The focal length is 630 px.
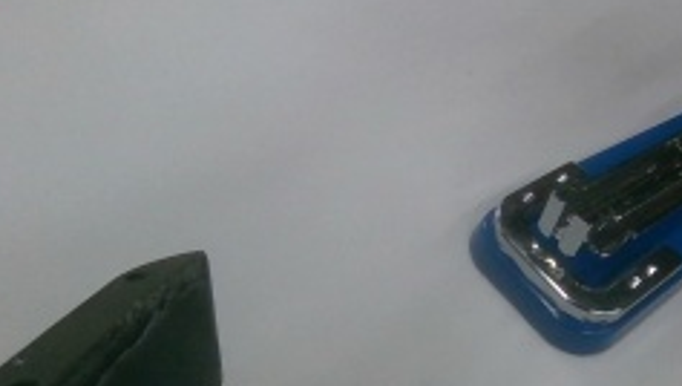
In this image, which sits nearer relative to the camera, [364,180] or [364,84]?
[364,180]

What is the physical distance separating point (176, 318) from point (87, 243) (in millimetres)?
131

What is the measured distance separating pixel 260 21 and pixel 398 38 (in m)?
0.060

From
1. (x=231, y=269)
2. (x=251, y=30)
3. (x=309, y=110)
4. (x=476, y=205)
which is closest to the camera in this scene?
(x=231, y=269)

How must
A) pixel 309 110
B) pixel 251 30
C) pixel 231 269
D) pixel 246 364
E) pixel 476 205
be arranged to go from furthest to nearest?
pixel 251 30 → pixel 309 110 → pixel 476 205 → pixel 231 269 → pixel 246 364

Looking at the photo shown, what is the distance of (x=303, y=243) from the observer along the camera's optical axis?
0.674 ft

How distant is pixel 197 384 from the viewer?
87mm

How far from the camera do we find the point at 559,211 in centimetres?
17.0

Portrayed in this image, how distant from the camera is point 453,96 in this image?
0.259m

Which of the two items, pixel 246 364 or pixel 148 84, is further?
pixel 148 84

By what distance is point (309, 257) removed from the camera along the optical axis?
20.1cm

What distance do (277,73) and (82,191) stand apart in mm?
88

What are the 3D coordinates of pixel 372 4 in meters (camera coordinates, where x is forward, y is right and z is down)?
(0.301, 0.016, -0.088)

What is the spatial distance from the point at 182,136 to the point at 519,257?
126 millimetres

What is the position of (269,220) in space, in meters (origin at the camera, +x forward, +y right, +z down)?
(0.211, -0.023, 0.009)

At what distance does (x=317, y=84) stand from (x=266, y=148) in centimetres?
4.1

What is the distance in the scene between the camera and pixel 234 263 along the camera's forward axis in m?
0.199

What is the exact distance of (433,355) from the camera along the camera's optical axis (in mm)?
179

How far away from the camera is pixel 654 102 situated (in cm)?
26.8

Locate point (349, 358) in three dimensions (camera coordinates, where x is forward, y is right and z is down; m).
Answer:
(0.178, 0.003, 0.047)

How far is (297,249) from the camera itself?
0.668 ft

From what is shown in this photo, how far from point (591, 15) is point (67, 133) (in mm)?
245

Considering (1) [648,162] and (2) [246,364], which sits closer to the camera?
(2) [246,364]
